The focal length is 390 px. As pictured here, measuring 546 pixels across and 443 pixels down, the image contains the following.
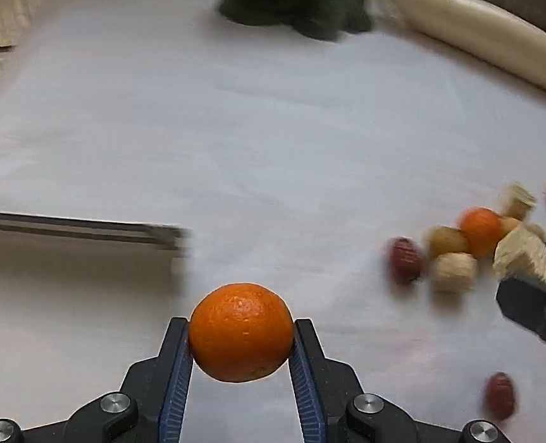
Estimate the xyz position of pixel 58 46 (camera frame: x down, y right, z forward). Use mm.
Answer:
(-165, -192, 293)

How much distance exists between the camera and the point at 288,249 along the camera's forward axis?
8.66 inches

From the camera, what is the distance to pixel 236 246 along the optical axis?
0.708 ft

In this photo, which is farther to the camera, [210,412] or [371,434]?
[210,412]

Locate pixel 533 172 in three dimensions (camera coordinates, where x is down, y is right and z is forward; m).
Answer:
(-0.048, 0.243, 0.302)

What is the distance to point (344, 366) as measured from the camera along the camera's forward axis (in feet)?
0.305

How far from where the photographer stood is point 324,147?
0.874 ft

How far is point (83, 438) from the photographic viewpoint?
0.061 m

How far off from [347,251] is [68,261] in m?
0.157

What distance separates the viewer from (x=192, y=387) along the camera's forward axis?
17.2cm

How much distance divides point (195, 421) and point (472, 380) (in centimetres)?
15.8

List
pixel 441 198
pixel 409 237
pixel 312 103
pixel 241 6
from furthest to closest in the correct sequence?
pixel 241 6, pixel 312 103, pixel 441 198, pixel 409 237

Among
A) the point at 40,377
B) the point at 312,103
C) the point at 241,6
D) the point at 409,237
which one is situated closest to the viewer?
the point at 40,377

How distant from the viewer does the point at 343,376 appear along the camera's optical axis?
89 millimetres

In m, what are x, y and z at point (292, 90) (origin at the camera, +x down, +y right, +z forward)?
(-0.102, 0.016, 0.293)

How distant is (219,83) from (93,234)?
16.5cm

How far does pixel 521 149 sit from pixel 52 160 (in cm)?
39.5

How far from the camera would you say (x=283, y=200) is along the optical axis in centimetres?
23.7

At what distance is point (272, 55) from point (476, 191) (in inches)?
7.92

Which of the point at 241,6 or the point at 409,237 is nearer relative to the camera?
the point at 409,237

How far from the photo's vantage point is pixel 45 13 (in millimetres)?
328

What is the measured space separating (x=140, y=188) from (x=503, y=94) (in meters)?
0.381

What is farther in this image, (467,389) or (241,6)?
(241,6)
